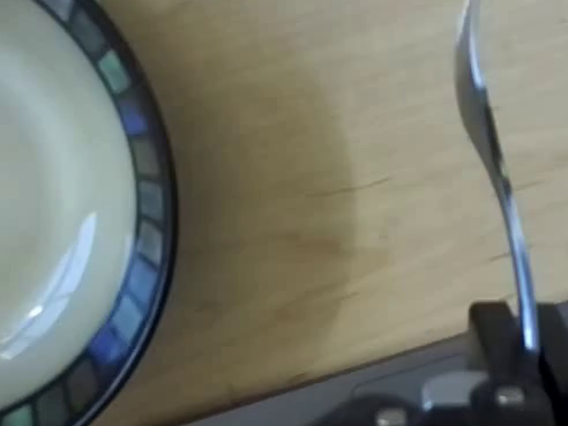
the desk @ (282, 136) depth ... 329 mm.
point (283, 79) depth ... 325 mm.
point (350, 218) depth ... 333 mm.
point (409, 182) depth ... 331 mm.
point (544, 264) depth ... 335 mm.
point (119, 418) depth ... 348 mm.
